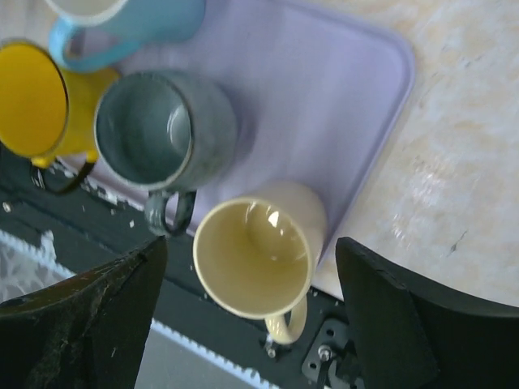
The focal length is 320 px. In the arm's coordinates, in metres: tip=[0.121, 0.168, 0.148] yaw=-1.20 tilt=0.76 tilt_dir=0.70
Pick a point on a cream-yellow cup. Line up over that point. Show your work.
Cream-yellow cup: pixel (258, 243)
Spot straight below the gripper: (298, 196)
Gap right in the image: about -0.036 m
Gap up in the image: about -0.047 m
Image right, in the arm's axes = (cos(yaw), sin(yaw)) = (cos(-1.20), sin(-1.20)) = (0.362, -0.932)
Image up, in the arm's axes = (-sin(yaw), cos(yaw)) = (0.932, 0.362)
Move = gap right * image right + gap up * image up = -0.036 * (0.362, -0.932) + (-0.047) * (0.932, 0.362) = (-0.057, 0.017) m
Goal = tip + move = (0.121, 0.168) + (-0.057, 0.017) = (0.064, 0.185) m
Length of the move = sqrt((-0.057)^2 + 0.017^2) = 0.059 m
Lined up to begin with (within 0.02 m)? 0.059 >= 0.02, so no
